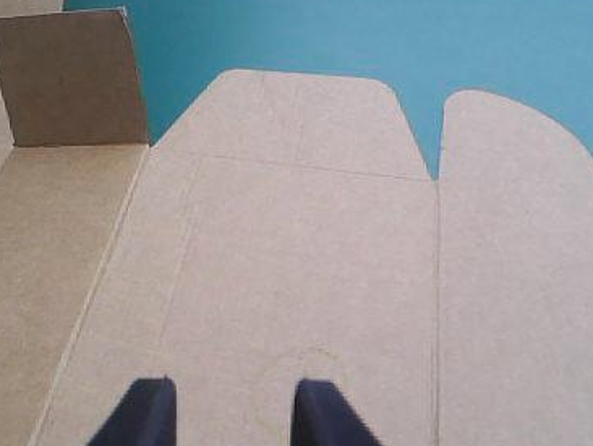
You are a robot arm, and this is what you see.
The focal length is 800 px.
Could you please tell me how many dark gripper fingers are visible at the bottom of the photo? There are two dark gripper fingers visible.
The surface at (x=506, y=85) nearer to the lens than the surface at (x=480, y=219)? No.
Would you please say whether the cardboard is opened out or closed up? The cardboard is opened out, with its flaps spread apart.
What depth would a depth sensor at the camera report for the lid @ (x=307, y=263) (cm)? ~45.8 cm.
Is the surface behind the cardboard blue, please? Yes, it is blue.
